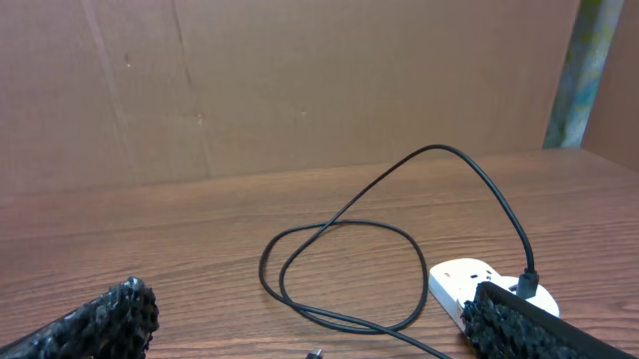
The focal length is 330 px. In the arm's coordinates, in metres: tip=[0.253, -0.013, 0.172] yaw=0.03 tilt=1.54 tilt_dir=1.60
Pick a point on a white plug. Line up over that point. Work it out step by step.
White plug: pixel (455, 277)
Spot straight below the gripper: below the picture
Offset right in the picture ≈ 0.124 m
Offset up in the picture ≈ 0.171 m
Picture right, in the arm's axes = (cos(yaw), sin(yaw)) = (cos(0.03), sin(0.03)) = (1.000, 0.030)
Picture up, in the arm's axes = (-sin(yaw), cos(yaw)) = (-0.030, 1.000)
Move = offset right * picture right + offset up * picture up = 0.124 * (1.000, 0.030) + 0.171 * (-0.030, 1.000) = (0.119, 0.175) m
Target = tip + move = (0.253, -0.013) + (0.119, 0.175) = (0.372, 0.162) m
Distance to move = sqrt(0.119^2 + 0.175^2) = 0.212 m
Lined up to begin with (within 0.02 m)? 0.212 >= 0.02, so no
